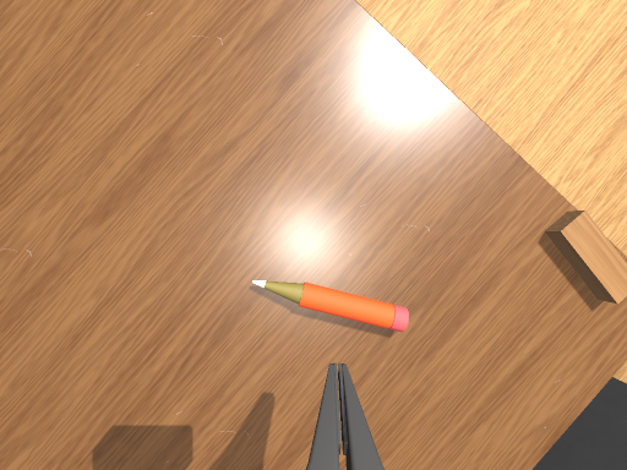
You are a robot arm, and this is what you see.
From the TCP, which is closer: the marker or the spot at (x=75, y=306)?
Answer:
The marker.
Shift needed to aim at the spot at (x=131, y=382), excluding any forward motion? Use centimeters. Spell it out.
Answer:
Left fourteen centimetres, down eight centimetres.
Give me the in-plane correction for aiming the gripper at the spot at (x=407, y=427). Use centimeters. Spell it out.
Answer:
Right six centimetres, down twelve centimetres.
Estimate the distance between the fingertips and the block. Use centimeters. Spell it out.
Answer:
Twenty-one centimetres.
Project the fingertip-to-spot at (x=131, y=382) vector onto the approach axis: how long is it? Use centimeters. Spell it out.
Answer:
Five centimetres.
